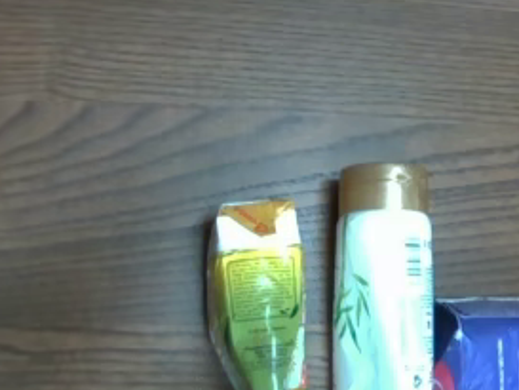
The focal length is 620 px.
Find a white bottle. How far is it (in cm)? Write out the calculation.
Location: (383, 269)
Opposite edges: (333, 367), (430, 367)
Size in pixels = 430 - 333 = 97 px
True size ≈ 5.1 cm
Depth = focal length · true size / size in pixels = 620 · 5.1 / 97 = 32.6 cm
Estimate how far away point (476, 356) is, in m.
0.31
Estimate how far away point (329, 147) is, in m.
0.36
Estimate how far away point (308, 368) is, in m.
0.35
